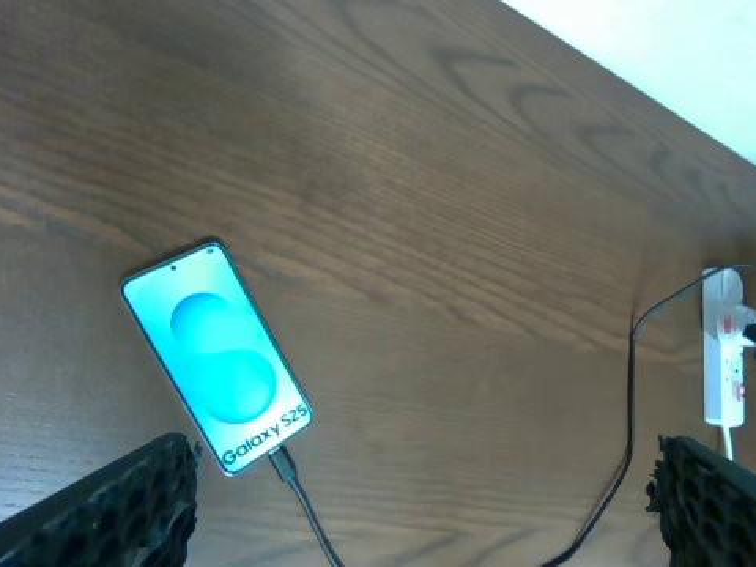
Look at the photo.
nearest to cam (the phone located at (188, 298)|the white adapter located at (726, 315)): phone
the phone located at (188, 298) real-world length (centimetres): 14.5
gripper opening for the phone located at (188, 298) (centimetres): 6.7
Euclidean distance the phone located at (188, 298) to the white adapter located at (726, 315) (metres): 0.617
